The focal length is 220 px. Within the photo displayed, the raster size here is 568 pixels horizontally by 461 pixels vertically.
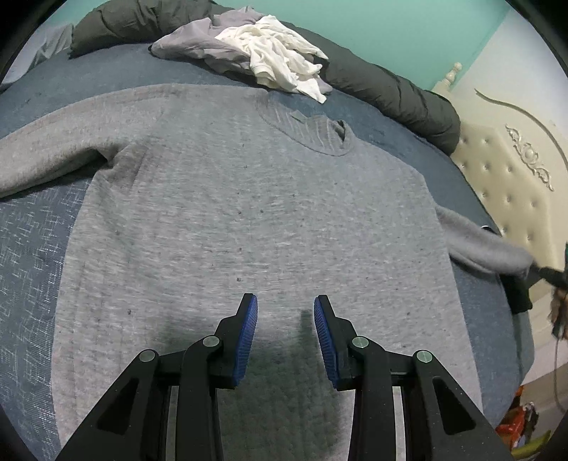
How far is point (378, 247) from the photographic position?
0.746 feet

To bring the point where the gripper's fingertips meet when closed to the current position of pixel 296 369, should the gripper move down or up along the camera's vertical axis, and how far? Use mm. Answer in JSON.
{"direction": "down", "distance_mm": 51}

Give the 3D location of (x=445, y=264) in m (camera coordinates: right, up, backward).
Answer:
(0.252, -0.036, -0.275)

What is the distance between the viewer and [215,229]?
0.535 feet

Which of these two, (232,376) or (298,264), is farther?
(298,264)

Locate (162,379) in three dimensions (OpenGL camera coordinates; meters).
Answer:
(-0.047, -0.052, -0.061)

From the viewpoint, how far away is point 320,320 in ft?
0.349

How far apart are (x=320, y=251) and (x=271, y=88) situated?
40.4 cm

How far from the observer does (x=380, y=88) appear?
0.638 m

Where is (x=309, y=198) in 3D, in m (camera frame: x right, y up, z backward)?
(0.025, 0.045, -0.223)

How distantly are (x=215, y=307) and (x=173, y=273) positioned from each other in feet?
0.120

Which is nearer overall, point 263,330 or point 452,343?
point 263,330

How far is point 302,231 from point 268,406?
0.474ft

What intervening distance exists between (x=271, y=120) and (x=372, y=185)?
6.99 inches

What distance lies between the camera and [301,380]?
0.409 ft

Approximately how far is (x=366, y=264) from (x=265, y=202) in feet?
0.379

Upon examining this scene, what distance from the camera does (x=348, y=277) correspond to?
0.189 m

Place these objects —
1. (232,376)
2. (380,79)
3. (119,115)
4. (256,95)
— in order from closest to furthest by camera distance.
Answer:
(232,376) → (119,115) → (256,95) → (380,79)

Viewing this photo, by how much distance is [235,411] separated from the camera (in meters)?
0.099

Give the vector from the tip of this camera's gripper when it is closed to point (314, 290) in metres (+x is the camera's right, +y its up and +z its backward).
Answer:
(0.024, -0.004, -0.037)

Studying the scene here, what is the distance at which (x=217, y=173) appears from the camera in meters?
0.192

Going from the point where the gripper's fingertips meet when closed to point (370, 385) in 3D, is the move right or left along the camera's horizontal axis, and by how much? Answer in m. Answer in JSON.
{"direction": "right", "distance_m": 0.027}

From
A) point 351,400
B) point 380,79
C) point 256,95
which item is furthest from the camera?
point 380,79

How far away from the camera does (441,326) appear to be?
0.203 m

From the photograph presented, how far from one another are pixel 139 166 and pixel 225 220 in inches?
3.69

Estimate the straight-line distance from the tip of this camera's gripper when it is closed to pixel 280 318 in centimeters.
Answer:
2.4

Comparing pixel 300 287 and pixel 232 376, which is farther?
pixel 300 287
